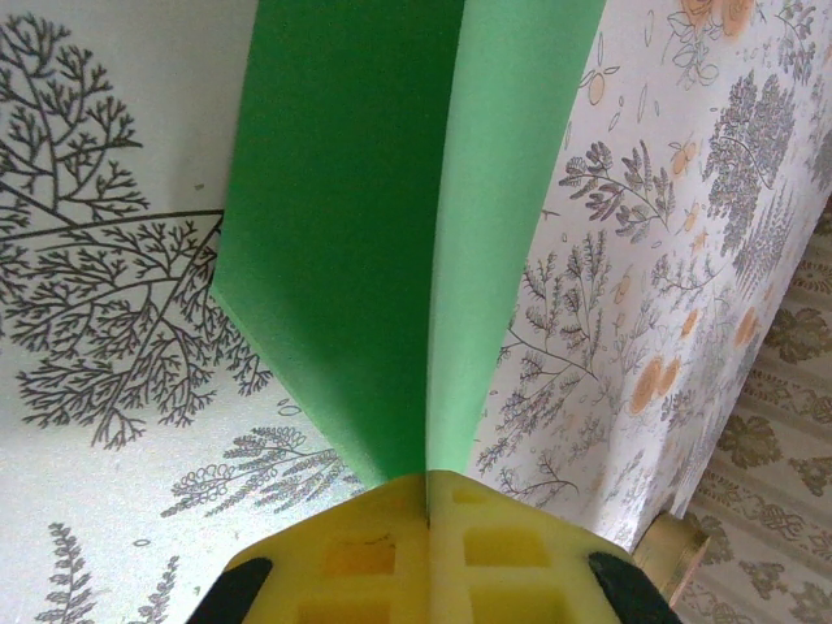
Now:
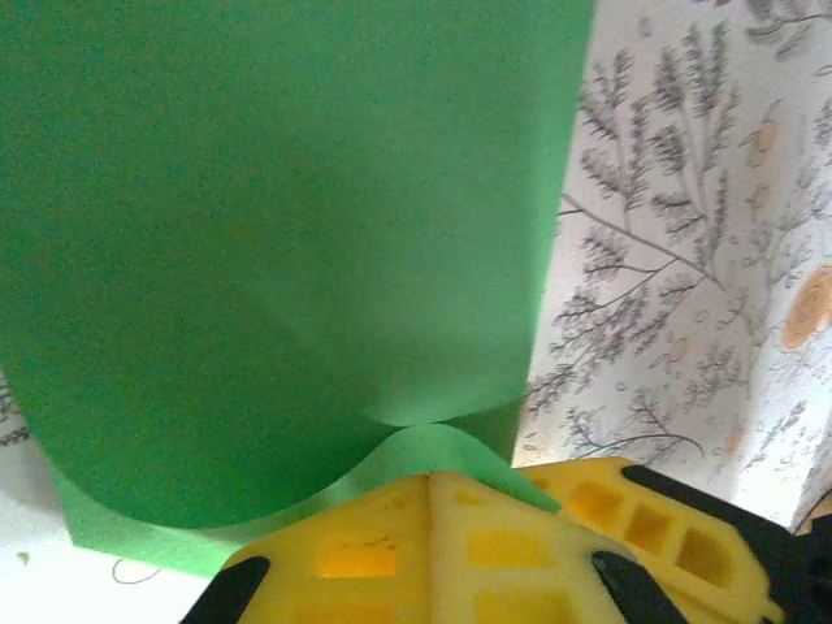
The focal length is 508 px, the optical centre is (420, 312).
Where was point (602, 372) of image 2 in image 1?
[523, 441]
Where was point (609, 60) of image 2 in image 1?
[545, 257]
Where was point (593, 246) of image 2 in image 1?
[526, 362]
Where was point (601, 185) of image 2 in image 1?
[534, 326]
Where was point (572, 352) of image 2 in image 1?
[508, 430]
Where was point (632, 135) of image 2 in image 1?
[553, 296]
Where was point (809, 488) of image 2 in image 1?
[644, 514]
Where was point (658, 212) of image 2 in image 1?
[563, 337]
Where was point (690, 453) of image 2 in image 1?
[571, 493]
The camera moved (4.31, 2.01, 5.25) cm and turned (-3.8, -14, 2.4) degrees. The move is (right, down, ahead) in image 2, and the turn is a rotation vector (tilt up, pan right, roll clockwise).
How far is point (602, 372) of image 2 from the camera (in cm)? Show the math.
Match in image 1: (523, 441)
Lens distortion: small
Corrected for the turn = (523, 441) rotated by (3.8, 14, -2.4) degrees = (664, 408)
Disparity in x = 664 - 602 = 62 px
Pixels from centre = 664 - 420 = 244 px
Depth = (focal length * move right - pixels from centre * move ahead) / disparity = (508 * 4.31 - 244 * 5.25) / 62 = (2189.48 - 1281) / 62 = 908.48 / 62 = 14.7 cm
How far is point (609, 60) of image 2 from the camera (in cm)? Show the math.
Match in image 1: (545, 257)
Lens distortion: small
Corrected for the turn = (545, 257) rotated by (3.8, 14, -2.4) degrees = (687, 207)
Disparity in y = 207 - 60 = 147 px
Pixels from centre = 207 - 312 = -105 px
Depth = (focal length * move down - pixels from centre * move ahead) / disparity = (508 * 2.01 - (-105) * 5.25) / 147 = (1021.08 - (-551.25)) / 147 = 1572.33 / 147 = 10.7 cm
